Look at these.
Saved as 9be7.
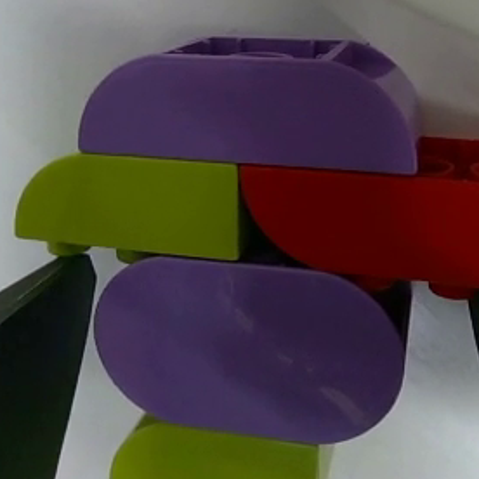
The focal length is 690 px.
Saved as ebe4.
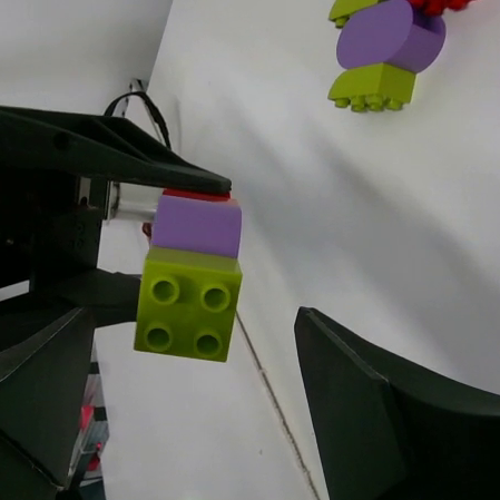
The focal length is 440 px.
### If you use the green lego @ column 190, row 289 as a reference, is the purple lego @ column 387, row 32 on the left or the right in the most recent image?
right

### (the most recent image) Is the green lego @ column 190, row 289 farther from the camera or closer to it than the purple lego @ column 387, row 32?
closer

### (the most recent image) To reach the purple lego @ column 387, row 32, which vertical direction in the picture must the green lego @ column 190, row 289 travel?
up

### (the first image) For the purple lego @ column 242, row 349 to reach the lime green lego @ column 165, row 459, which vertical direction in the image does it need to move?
down

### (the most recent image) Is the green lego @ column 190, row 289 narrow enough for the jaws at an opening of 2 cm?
nope

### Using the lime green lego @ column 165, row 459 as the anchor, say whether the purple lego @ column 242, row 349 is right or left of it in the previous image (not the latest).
right

